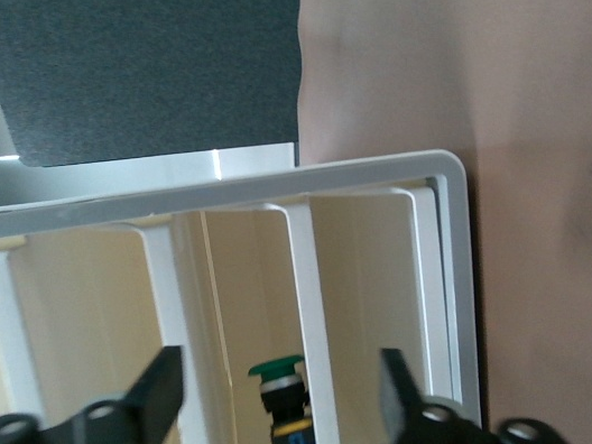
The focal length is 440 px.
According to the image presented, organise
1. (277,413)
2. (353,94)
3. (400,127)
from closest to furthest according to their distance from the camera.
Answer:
(277,413), (400,127), (353,94)

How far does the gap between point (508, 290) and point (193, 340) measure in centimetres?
15.3

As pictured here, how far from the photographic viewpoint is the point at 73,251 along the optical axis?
0.765 ft

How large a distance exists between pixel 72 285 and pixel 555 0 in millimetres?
254

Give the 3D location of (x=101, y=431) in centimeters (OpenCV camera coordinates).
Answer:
(-4.7, 5.0, 10.5)

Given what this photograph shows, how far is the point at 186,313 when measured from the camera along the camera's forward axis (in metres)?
0.21

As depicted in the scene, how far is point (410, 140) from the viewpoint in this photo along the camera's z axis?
11.27 inches

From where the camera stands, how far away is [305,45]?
1.757 feet

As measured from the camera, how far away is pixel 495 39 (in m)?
0.19

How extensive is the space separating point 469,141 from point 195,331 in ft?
0.55

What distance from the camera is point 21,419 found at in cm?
10.8

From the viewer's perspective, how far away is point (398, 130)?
30.4cm

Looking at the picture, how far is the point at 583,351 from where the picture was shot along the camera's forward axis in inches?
6.47

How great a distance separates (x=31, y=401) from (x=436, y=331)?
0.20 metres

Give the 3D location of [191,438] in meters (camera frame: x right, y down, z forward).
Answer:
(-0.051, 0.106, 0.214)

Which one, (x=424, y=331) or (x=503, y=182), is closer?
(x=503, y=182)

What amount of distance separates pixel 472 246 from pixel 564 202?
7.1cm

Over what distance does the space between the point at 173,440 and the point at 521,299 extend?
0.22m

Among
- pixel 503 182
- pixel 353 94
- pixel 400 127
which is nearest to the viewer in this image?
pixel 503 182

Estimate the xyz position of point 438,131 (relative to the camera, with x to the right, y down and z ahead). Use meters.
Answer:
(0.083, -0.052, 0.249)

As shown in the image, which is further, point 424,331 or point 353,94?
point 353,94

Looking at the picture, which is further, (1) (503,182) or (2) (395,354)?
(1) (503,182)

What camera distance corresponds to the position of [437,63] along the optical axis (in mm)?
240
